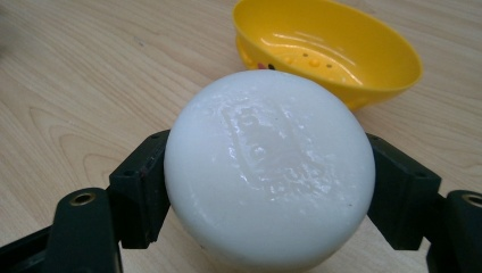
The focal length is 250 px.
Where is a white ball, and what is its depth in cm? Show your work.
Location: (269, 165)
Edges: (194, 97), (341, 244)
Apparent span = √((341 − 194)² + (244 − 97)²) = 208 px
Actual span ≈ 5.4 cm
Depth = focal length × actual span ÷ apparent span = 250 × 5.4 ÷ 208 = 6.5 cm
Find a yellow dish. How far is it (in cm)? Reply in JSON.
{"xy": [314, 39], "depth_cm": 19.8}
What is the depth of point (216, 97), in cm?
7.0
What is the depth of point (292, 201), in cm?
5.7
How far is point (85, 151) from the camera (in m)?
0.179
